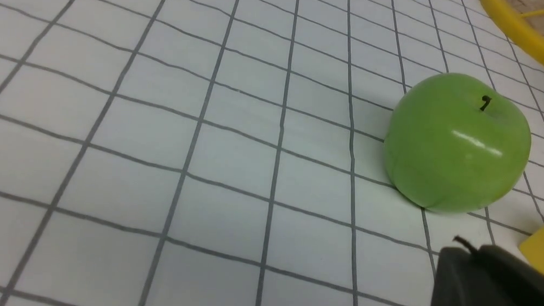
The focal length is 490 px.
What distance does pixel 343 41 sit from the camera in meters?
0.394

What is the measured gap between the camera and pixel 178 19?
0.339m

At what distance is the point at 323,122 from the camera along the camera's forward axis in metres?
0.319

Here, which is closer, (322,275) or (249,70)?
(322,275)

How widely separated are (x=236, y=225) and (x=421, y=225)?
116mm

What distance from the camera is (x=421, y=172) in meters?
0.271

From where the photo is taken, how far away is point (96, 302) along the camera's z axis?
0.194 metres

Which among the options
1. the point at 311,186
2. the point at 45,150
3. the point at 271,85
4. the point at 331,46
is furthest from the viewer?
the point at 331,46

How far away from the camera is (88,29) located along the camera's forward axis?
29.9 centimetres

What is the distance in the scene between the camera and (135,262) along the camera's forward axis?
212mm

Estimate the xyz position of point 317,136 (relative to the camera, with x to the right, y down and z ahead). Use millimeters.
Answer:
(28, -10, 309)

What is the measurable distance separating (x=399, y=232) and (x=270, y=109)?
0.354 feet

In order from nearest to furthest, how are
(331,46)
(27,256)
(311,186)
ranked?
(27,256) → (311,186) → (331,46)

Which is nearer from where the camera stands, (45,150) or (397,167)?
(45,150)

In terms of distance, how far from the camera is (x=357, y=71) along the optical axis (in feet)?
1.220

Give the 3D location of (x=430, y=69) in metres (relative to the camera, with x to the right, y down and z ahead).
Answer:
(0.134, -0.070, 0.414)

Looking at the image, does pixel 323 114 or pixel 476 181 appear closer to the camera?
pixel 476 181

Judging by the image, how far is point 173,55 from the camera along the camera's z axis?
0.312 metres

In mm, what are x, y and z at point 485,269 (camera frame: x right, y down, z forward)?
(44, 24, 101)

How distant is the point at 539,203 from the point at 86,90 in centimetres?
30.6

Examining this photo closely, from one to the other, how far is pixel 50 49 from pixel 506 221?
0.297 meters

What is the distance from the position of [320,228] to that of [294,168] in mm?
40

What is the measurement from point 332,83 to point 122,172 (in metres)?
0.171
